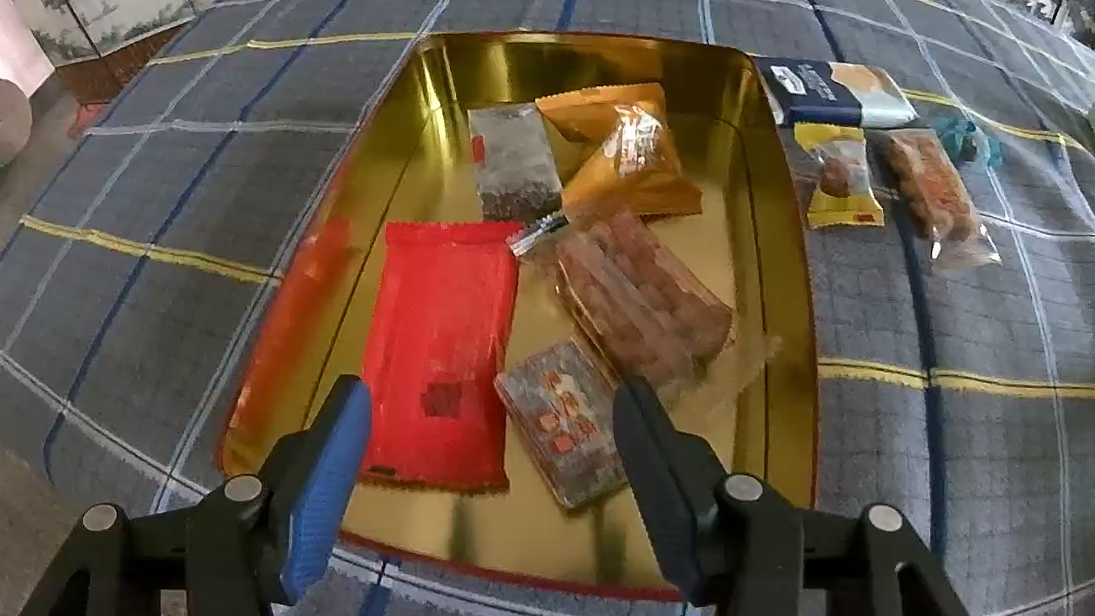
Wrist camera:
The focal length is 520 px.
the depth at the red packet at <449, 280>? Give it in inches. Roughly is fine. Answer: Roughly 8 in
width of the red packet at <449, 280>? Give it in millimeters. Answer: Roughly 52 mm
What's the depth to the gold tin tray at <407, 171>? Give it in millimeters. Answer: Roughly 263 mm
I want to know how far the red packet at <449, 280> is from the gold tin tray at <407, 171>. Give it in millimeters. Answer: Roughly 85 mm
